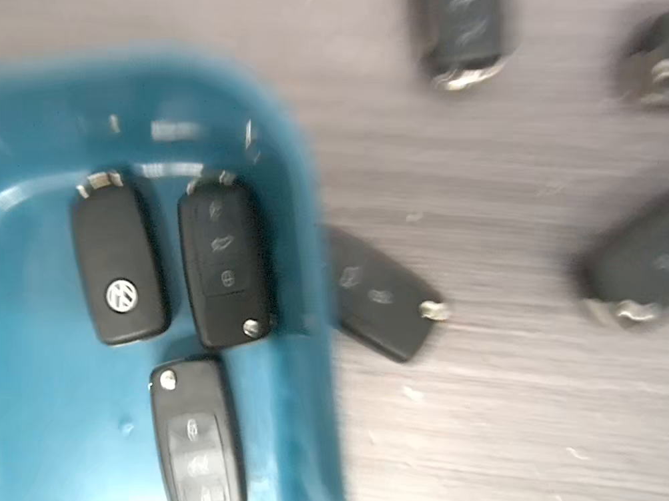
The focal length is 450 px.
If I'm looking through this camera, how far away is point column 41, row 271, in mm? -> 179 mm
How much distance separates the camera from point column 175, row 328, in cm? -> 18.7 cm
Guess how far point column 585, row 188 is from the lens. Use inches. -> 8.9 in
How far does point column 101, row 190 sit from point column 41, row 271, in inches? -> 1.9 in
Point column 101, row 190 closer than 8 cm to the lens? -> No
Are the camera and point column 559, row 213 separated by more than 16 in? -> No
